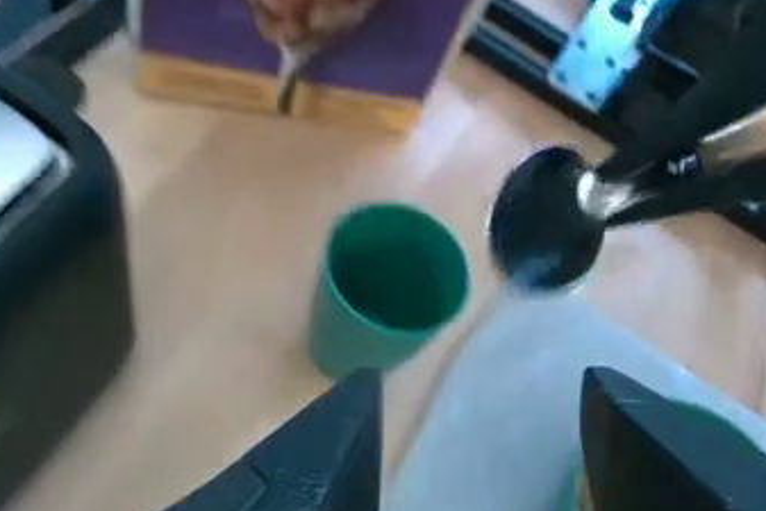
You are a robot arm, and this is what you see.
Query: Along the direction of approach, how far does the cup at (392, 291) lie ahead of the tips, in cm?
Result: 31.3
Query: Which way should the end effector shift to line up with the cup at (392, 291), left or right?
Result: left
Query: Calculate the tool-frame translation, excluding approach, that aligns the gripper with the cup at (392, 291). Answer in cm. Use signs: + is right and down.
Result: (-2.3, 10.9)
